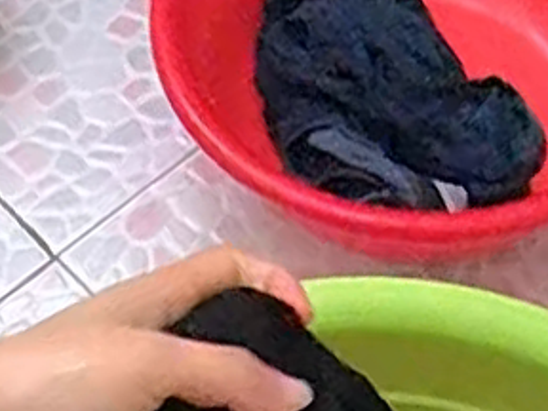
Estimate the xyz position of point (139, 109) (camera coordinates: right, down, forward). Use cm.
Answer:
(-10.6, -7.5, 90.8)

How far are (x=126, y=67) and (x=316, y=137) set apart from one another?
0.640ft

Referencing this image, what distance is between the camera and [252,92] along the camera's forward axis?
84.3cm

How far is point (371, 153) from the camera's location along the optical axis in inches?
31.44

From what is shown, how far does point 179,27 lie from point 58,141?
0.163 meters

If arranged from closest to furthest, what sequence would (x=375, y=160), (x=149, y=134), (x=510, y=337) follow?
(x=510, y=337)
(x=375, y=160)
(x=149, y=134)

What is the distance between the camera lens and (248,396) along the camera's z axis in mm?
381

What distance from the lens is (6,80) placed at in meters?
0.927

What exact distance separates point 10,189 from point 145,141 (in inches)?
4.33

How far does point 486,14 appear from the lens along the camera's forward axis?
0.846m

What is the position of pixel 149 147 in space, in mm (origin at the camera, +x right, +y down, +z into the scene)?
(-97, -44, 888)

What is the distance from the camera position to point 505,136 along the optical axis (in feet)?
2.507

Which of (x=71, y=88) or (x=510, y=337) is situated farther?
(x=71, y=88)

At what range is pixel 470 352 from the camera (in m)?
0.601

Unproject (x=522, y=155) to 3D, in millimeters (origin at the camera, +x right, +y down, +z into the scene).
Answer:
(167, -34, 755)

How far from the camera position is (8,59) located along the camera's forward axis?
93.8 cm

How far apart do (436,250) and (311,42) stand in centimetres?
21.0

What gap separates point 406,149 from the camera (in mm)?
789

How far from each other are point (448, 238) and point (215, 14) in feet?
0.833

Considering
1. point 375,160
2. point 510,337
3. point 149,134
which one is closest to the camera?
point 510,337

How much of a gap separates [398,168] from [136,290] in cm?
41.6
